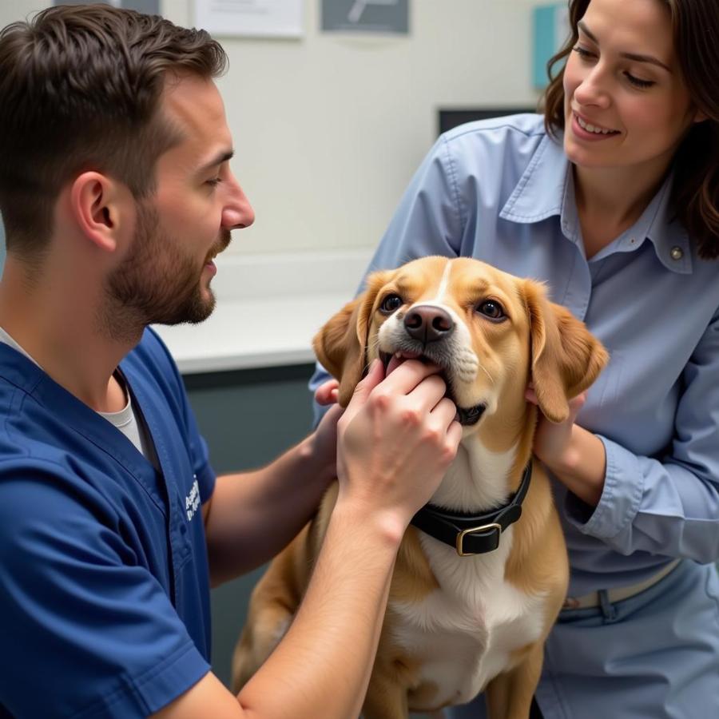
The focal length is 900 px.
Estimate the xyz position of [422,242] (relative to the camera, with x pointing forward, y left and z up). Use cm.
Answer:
(128, -9, 17)

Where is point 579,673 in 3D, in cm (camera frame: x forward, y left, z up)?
(130, -32, -46)

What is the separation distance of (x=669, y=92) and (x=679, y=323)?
30 centimetres

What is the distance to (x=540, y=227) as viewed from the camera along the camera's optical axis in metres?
1.25

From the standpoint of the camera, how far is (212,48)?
964 millimetres

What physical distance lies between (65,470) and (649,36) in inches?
33.3

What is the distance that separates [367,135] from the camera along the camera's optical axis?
260 centimetres

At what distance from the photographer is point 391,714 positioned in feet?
3.70

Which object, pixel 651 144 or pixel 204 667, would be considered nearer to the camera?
pixel 204 667

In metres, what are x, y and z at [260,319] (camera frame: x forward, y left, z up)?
(2.25, 0.25, 0.10)

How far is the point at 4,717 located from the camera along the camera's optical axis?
81 cm

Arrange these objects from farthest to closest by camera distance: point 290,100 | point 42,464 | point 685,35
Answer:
point 290,100, point 685,35, point 42,464

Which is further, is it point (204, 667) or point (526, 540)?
point (526, 540)

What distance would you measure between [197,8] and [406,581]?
1.75 m

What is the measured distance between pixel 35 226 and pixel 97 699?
445 millimetres

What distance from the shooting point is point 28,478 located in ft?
2.51

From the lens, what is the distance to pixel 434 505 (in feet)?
3.64

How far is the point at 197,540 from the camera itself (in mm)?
1109

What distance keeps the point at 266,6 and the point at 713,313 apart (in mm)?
1621

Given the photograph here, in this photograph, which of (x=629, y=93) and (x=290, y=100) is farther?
(x=290, y=100)

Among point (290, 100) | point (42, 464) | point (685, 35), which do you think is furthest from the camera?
point (290, 100)

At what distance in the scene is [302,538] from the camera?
1299mm

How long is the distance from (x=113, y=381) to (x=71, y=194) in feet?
0.93
